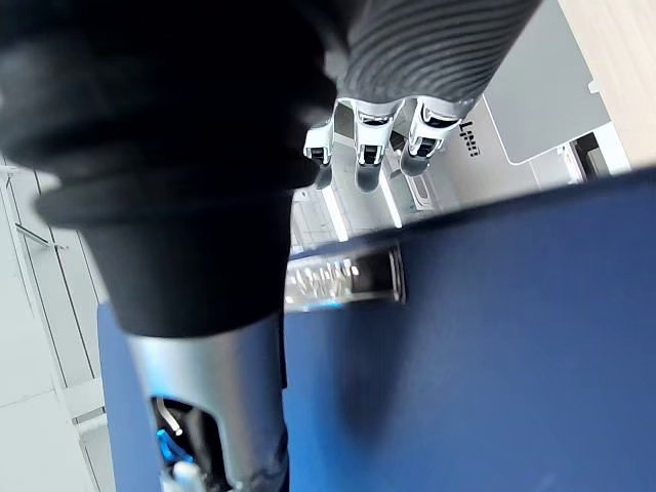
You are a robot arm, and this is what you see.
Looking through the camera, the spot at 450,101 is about 0.106 meters away.
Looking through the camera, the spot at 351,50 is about 0.072 meters away.
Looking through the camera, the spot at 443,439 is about 0.060 meters away.
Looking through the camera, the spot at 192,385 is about 0.061 meters away.
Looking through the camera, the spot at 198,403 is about 0.061 meters away.
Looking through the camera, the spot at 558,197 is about 0.043 meters away.
